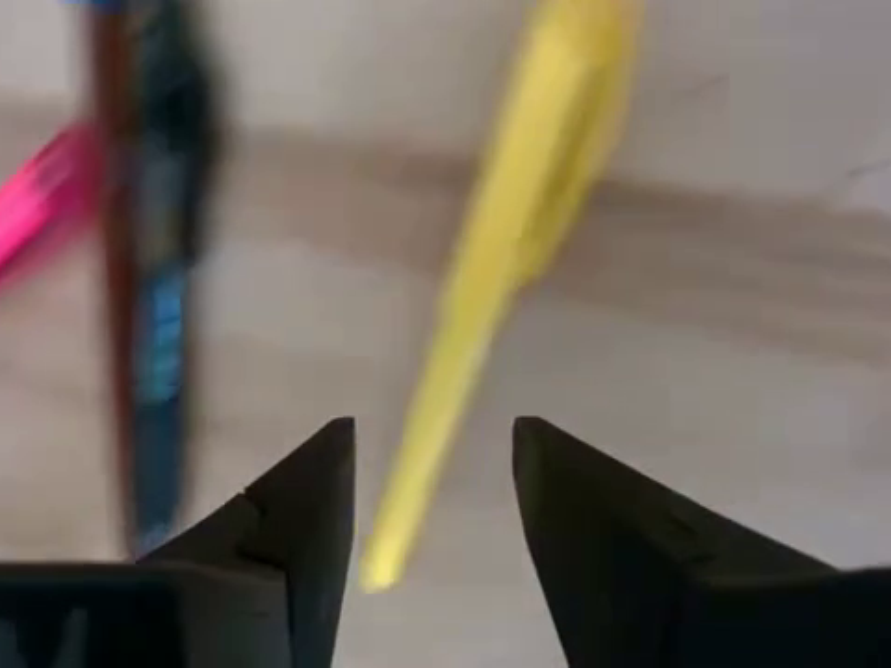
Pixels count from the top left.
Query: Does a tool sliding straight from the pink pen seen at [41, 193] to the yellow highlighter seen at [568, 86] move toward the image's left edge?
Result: no
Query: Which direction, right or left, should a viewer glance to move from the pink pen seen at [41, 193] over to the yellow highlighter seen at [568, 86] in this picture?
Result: right
